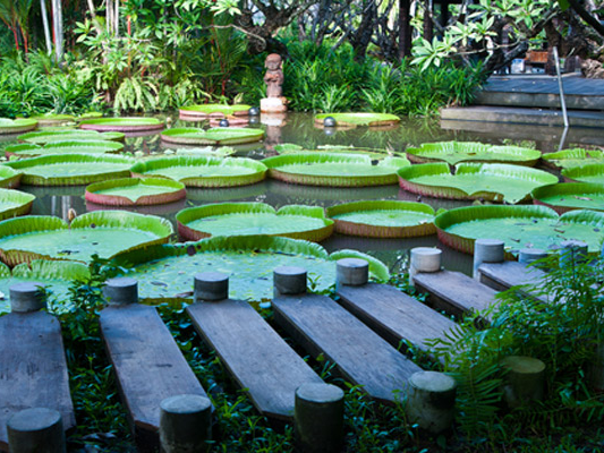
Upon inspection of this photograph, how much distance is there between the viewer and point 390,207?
472 centimetres

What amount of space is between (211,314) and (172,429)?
755mm

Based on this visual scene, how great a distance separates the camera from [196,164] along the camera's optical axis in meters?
6.35

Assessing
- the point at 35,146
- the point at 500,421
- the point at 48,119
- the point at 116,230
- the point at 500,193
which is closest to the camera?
the point at 500,421

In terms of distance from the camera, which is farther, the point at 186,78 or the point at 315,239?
the point at 186,78

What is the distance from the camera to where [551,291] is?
203cm

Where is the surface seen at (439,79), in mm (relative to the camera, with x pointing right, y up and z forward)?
(2198, 2353, 11238)

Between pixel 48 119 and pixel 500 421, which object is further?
pixel 48 119

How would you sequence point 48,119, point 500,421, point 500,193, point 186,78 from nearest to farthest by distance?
point 500,421 → point 500,193 → point 48,119 → point 186,78

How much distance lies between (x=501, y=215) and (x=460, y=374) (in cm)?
287

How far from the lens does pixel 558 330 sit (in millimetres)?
1800

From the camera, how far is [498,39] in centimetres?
1405

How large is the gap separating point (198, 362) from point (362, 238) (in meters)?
2.35

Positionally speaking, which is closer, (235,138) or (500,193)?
(500,193)

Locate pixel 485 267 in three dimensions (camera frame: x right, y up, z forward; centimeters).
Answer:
(68, -15, 261)

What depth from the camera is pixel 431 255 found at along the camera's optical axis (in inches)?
103

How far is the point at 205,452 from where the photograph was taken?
1580 millimetres

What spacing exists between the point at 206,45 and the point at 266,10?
128cm

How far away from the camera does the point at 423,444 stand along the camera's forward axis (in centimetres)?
165

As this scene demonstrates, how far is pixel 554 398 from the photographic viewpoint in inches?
68.9

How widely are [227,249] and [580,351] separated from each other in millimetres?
2117

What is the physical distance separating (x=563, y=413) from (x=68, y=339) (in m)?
1.42

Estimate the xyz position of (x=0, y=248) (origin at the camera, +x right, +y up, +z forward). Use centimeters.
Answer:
(-150, -11, 355)
